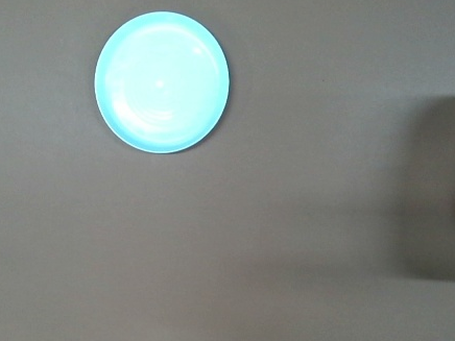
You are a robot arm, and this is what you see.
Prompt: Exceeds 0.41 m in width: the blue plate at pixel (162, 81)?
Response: no

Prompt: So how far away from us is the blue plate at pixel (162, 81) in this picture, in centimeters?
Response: roughly 56.1 cm

